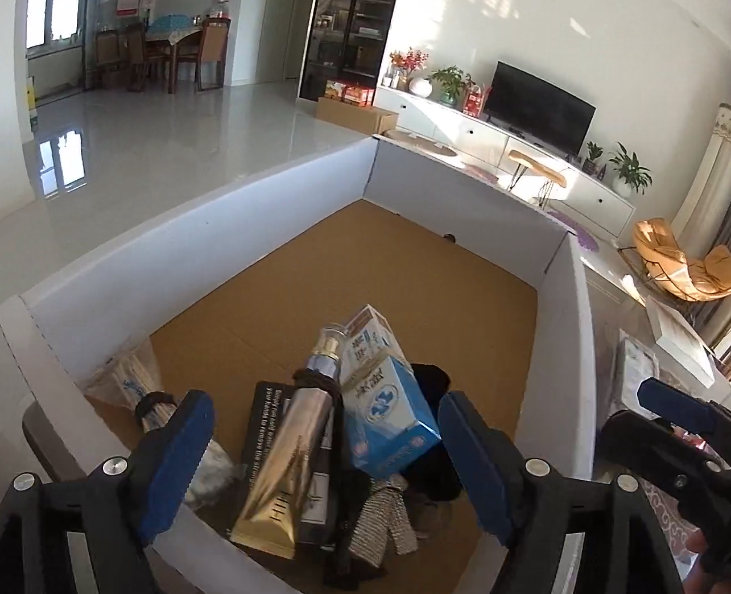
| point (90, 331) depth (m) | 0.19 |
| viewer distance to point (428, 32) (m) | 2.54 |
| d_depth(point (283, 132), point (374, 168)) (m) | 2.01 |
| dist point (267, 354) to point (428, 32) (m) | 3.45 |
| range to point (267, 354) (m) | 0.27 |
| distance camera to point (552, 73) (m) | 2.28 |
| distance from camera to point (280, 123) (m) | 2.69 |
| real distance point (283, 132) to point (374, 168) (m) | 2.39 |
